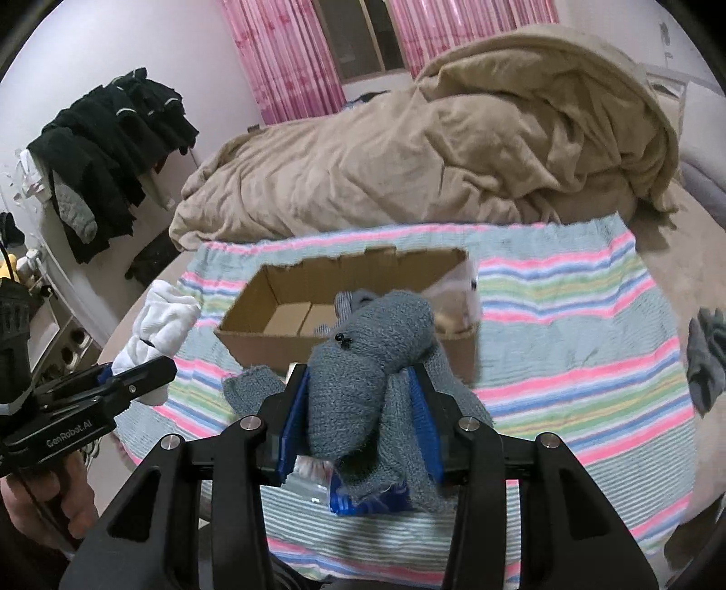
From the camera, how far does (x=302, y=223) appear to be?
518mm

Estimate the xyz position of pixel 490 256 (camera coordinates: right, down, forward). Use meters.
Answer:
(0.172, -0.054, 0.335)

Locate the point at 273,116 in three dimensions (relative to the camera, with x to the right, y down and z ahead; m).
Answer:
(-0.895, -1.907, 2.401)

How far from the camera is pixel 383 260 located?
0.303m

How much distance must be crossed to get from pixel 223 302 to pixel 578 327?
0.518 metres

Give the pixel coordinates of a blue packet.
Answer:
(363, 502)

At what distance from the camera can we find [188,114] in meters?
1.597

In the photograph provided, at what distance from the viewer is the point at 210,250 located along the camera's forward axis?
1.638 ft

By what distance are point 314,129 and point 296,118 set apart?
2.253 metres

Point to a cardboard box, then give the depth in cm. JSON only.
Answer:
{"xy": [254, 312], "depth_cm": 33.2}

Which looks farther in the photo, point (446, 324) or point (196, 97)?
point (196, 97)

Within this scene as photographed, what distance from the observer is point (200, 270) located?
1.569ft

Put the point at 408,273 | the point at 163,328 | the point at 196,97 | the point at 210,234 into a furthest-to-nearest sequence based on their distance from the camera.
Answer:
the point at 196,97
the point at 210,234
the point at 408,273
the point at 163,328

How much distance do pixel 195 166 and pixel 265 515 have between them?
215.6 centimetres

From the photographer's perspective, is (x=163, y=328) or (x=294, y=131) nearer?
(x=163, y=328)

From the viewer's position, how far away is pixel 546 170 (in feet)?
1.062

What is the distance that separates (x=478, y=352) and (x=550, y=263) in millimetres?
173

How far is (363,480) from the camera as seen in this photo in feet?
0.307

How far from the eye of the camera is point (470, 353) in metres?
0.197
